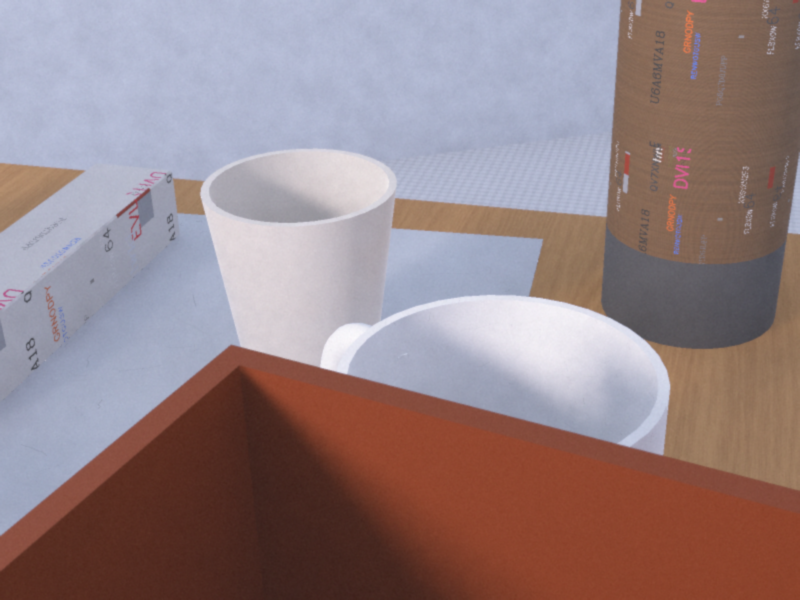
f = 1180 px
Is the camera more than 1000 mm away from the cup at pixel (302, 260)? No.
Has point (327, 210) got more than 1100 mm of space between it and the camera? No.
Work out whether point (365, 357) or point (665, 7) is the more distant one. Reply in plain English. The more distant is point (665, 7).
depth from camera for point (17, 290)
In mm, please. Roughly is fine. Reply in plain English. It's roughly 477 mm from the lens.
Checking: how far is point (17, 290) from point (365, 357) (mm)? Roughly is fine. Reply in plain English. It's about 202 mm.
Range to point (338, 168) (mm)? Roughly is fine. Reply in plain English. It's roughly 475 mm from the lens.
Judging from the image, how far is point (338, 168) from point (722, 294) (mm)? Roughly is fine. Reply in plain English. They're about 165 mm apart.
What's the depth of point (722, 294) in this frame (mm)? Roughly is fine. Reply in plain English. Its depth is about 482 mm.
